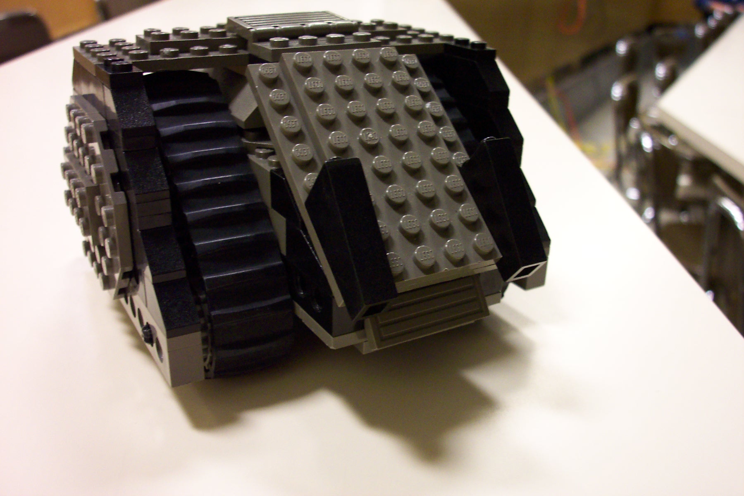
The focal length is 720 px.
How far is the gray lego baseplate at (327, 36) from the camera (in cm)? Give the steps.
Edges: (247, 47), (453, 39)
Physical span ≈ 6.2 cm
Apparent span = √((453 - 247)² + (47 - 39)²) = 206 px
Distance = focal length × physical span / apparent span = 720 × 6.2 / 206 = 21.7 cm
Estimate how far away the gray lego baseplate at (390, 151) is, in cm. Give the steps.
Edges: (328, 43), (421, 286)
Physical span ≈ 6.2 cm
Apparent span = √((421 - 328)² + (286 - 43)²) = 260 px
Distance = focal length × physical span / apparent span = 720 × 6.2 / 260 = 17.2 cm
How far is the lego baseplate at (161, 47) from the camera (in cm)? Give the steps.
Edges: (73, 51), (248, 52)
Physical span ≈ 4.9 cm
Apparent span = √((248 - 73)² + (52 - 51)²) = 175 px
Distance = focal length × physical span / apparent span = 720 × 4.9 / 175 = 20.2 cm
